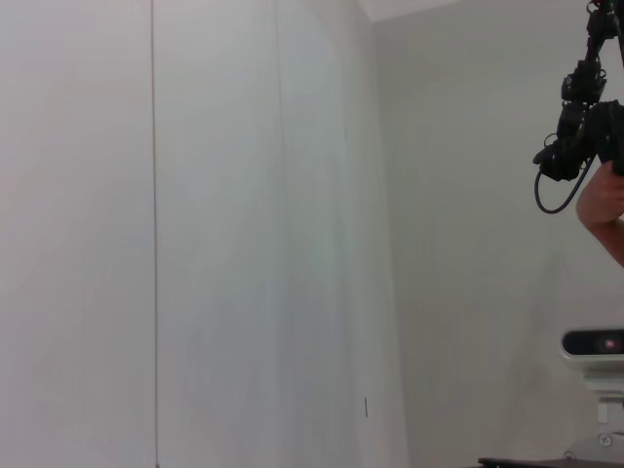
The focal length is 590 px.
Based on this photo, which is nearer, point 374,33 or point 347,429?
point 347,429

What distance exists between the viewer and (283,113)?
1.030 meters

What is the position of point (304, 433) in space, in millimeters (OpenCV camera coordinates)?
(-1, 315, 956)

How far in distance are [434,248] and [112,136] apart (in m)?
1.102

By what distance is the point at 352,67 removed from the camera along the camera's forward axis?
1466 mm

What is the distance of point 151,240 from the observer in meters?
0.647

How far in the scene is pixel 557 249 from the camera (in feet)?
4.706

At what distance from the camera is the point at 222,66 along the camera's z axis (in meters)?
0.847

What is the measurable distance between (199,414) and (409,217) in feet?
3.380

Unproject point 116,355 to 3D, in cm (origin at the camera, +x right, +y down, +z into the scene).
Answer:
(-18.2, 11.5, 57.7)

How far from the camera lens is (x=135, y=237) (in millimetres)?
622

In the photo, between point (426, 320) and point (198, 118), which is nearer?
point (198, 118)

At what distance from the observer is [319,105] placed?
121.1 centimetres

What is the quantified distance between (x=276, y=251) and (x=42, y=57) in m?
0.478

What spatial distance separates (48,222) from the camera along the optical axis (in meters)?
0.519

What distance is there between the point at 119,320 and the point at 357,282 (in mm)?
775

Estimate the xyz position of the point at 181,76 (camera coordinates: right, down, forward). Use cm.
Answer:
(-15.4, -20.0, 74.5)

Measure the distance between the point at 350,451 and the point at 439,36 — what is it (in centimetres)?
112.4

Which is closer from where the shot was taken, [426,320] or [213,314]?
[213,314]

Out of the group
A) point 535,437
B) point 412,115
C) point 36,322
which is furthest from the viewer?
point 412,115

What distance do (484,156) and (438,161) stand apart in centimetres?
11.8

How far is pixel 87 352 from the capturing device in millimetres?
543

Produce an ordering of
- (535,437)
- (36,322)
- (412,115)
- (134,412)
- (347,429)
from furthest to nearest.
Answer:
(412,115) → (535,437) → (347,429) → (134,412) → (36,322)
